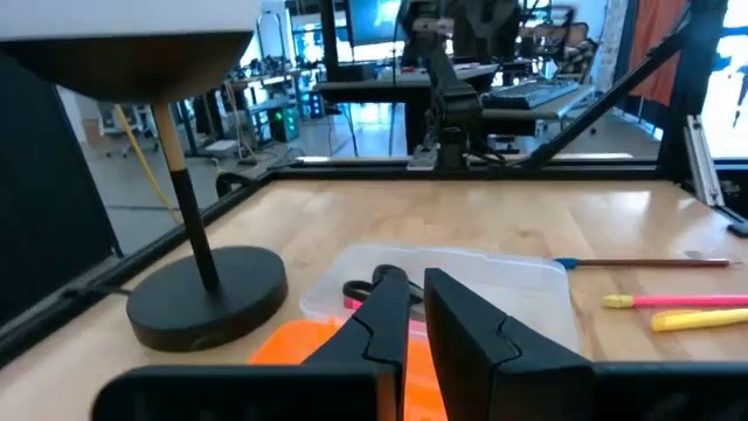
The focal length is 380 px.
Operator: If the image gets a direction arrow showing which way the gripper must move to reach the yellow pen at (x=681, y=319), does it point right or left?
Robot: Right.
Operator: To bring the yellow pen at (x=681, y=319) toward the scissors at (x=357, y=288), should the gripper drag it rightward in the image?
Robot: No.
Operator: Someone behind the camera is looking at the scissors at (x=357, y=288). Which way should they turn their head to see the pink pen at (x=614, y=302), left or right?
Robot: Right.
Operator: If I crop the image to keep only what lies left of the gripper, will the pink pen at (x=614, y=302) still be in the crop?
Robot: No.
